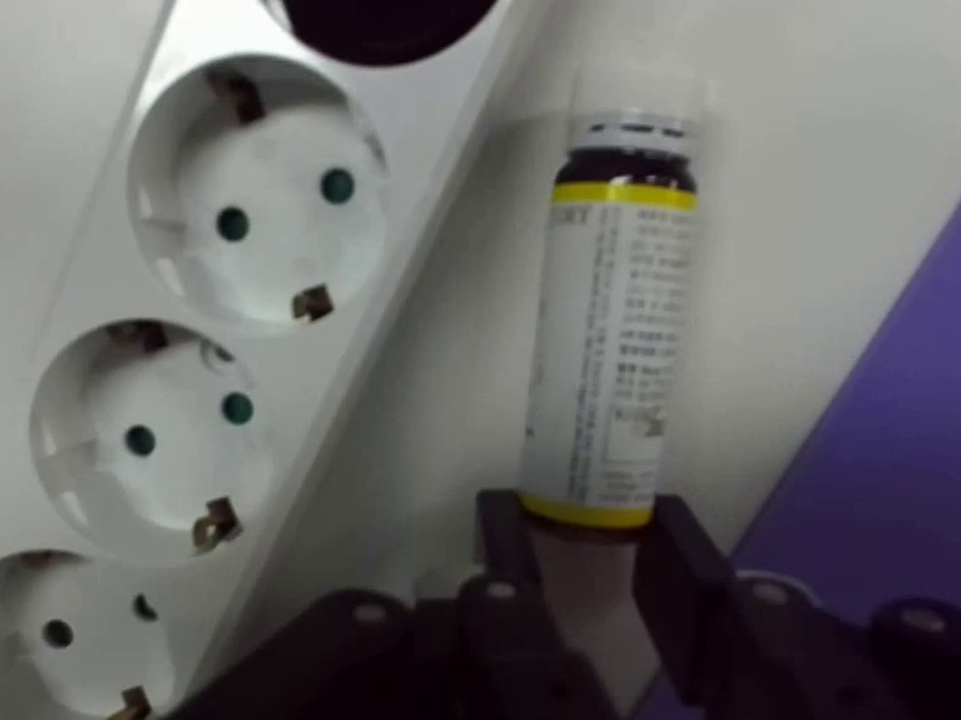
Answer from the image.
Input: How wide is the small bottle at (618, 265), so I know how far to open the claw? In cm, please.
Output: 2.4 centimeters
Input: Report the longest visible dimension of the small bottle at (618, 265).
A. 4.6 centimeters
B. 7.7 centimeters
Output: B. 7.7 centimeters
Input: What distance is the small bottle at (618, 265) from the camera at?
A. 28.3 centimeters
B. 4.3 centimeters
C. 8.0 centimeters
D. 15.1 centimeters
Output: D. 15.1 centimeters
